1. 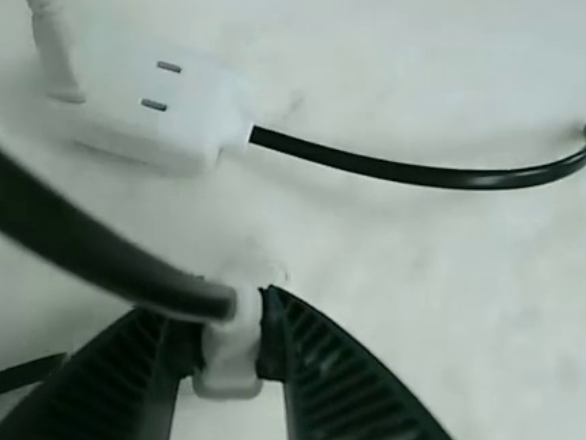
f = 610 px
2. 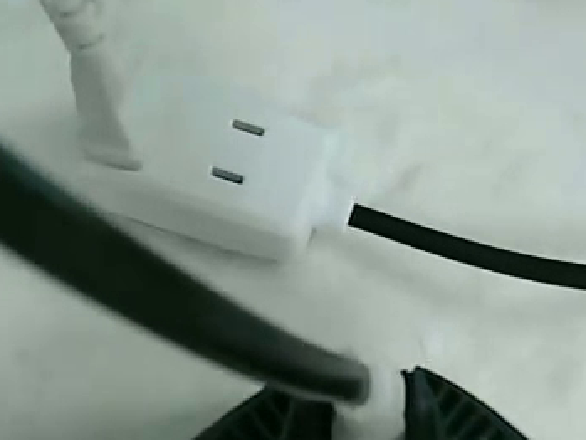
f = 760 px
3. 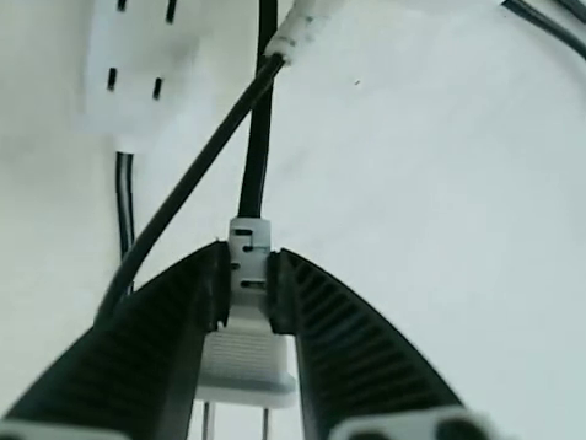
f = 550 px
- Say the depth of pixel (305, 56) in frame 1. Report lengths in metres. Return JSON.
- {"estimate_m": 0.186}
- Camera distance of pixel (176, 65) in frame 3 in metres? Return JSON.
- {"estimate_m": 0.151}
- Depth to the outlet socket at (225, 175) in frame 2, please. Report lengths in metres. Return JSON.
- {"estimate_m": 0.155}
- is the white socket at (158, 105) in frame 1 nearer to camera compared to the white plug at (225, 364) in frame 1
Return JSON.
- {"estimate": false}
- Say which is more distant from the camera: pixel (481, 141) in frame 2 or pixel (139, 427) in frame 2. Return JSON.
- {"estimate": "pixel (481, 141) in frame 2"}
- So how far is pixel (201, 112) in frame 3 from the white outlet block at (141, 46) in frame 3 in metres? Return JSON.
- {"estimate_m": 0.034}
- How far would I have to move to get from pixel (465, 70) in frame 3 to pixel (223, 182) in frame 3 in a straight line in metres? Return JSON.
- {"estimate_m": 0.089}
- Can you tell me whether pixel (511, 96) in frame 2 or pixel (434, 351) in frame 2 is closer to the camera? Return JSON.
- {"estimate": "pixel (434, 351) in frame 2"}
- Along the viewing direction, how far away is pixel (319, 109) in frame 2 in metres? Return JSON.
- {"estimate_m": 0.172}
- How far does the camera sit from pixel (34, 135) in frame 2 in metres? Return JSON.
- {"estimate_m": 0.168}
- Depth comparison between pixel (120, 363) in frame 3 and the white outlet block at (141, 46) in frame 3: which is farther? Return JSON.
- {"estimate": "white outlet block at (141, 46) in frame 3"}
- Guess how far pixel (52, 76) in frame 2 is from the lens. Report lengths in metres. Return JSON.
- {"estimate_m": 0.173}
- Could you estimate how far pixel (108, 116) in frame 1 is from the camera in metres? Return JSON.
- {"estimate_m": 0.152}
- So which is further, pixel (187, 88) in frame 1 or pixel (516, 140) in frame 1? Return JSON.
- {"estimate": "pixel (516, 140) in frame 1"}
